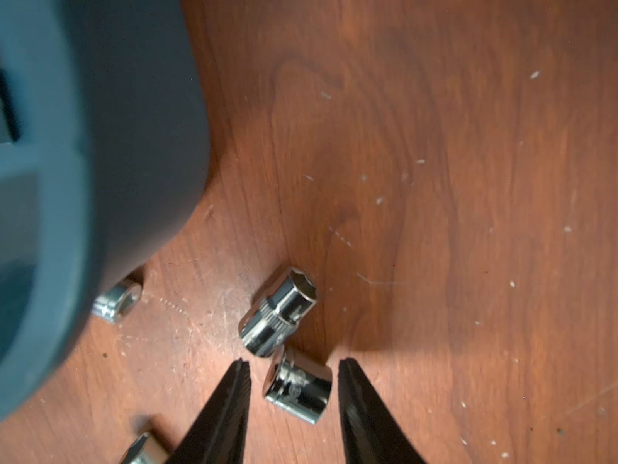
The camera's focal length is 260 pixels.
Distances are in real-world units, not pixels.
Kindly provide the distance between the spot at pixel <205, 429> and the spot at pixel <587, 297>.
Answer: about 0.13 m
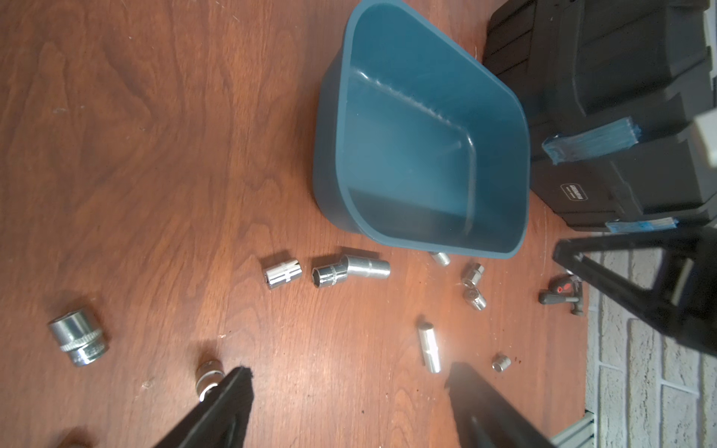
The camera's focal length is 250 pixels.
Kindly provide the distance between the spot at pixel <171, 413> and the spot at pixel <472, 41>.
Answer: about 0.48 m
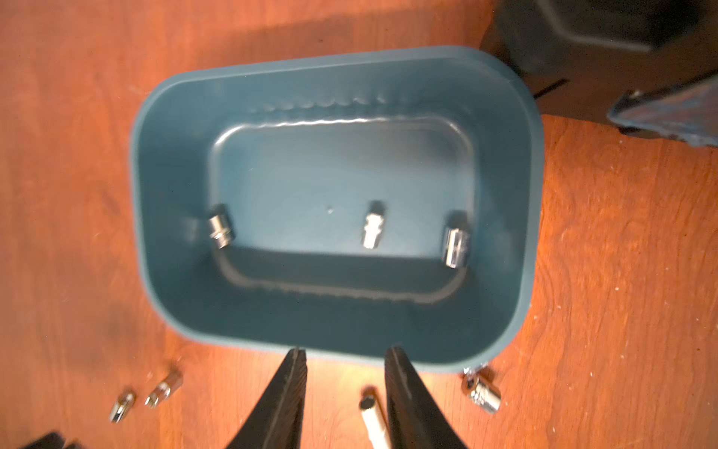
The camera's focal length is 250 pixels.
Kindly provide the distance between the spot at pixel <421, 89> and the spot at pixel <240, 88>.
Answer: about 0.12 m
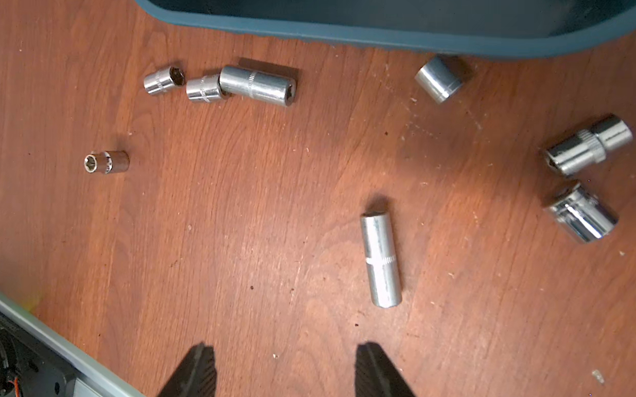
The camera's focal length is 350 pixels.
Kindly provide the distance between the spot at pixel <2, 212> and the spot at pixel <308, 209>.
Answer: about 0.33 m
